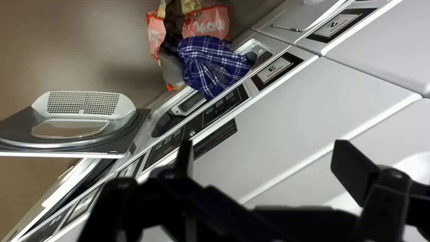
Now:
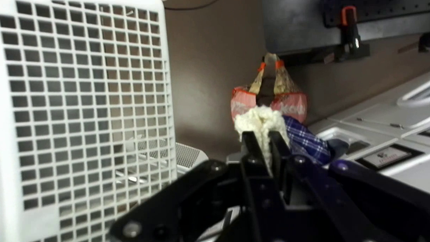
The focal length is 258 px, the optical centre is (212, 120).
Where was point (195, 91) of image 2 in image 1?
[105, 26]
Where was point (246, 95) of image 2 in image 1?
[156, 21]
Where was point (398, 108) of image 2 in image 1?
[305, 6]
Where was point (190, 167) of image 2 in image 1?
[112, 114]
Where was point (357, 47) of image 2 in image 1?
out of view
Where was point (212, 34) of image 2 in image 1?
out of view
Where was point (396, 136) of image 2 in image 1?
[291, 43]
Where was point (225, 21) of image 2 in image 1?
out of view
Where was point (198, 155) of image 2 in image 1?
[118, 99]
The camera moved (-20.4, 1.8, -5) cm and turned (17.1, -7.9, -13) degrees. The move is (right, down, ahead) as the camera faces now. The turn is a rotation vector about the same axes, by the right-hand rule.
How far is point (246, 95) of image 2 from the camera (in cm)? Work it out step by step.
Same point in image 1: (156, 21)
Lens distortion: small
With the camera's turn undone = (156, 21) rotated by (-17.1, 7.9, 13) degrees = (208, 98)
Shift in x = 208 - 246 = -38 px
Pixels from centre = 208 - 212 = -4 px
Depth = (focal length * move right - pixels from centre * move ahead) / shift = (258 * (-20.4) - (-4) * (-5)) / (-38) = (-5263.2 - 20) / (-38) = -5283.2 / (-38) = 139.0 cm
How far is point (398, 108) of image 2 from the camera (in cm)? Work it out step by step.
Same point in image 1: (305, 6)
Lens distortion: small
With the camera's turn undone = (305, 6) rotated by (-17.1, 7.9, 13) degrees = (354, 112)
Shift in x = 354 - 398 = -44 px
Pixels from centre = 354 - 212 = 142 px
Depth = (focal length * move right - pixels from centre * move ahead) / shift = (258 * (-20.4) - 142 * (-5)) / (-44) = (-5263.2 - (-710)) / (-44) = -4553.2 / (-44) = 103.5 cm
